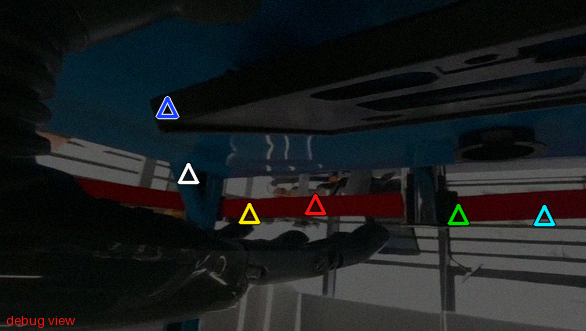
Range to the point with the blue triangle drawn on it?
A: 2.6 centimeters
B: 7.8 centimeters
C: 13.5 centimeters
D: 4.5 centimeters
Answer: C
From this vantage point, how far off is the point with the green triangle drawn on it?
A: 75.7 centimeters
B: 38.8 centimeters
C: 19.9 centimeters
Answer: B
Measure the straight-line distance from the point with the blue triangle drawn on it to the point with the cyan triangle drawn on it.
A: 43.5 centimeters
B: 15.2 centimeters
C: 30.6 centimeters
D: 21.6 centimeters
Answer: A
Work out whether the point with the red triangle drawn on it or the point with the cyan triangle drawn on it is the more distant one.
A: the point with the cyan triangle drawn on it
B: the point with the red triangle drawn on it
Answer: B
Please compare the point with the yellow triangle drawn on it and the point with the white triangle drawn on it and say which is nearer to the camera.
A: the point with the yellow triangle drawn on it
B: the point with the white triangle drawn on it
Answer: B
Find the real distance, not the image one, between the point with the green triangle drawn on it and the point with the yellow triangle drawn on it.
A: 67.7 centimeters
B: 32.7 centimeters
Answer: B
